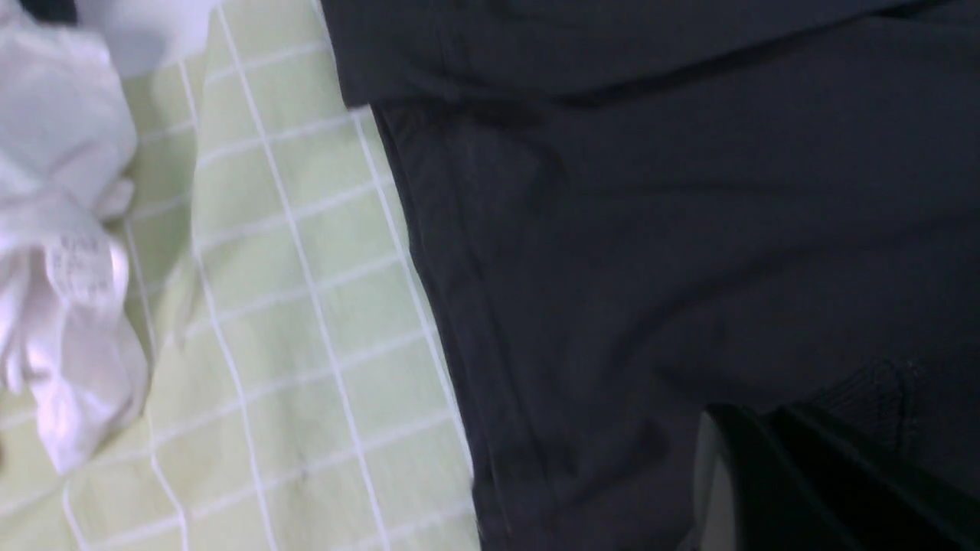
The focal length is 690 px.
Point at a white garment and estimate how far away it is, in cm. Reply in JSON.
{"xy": [73, 357], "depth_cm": 31.4}
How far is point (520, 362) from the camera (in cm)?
31.9
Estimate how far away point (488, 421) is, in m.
0.315
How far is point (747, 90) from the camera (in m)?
0.318
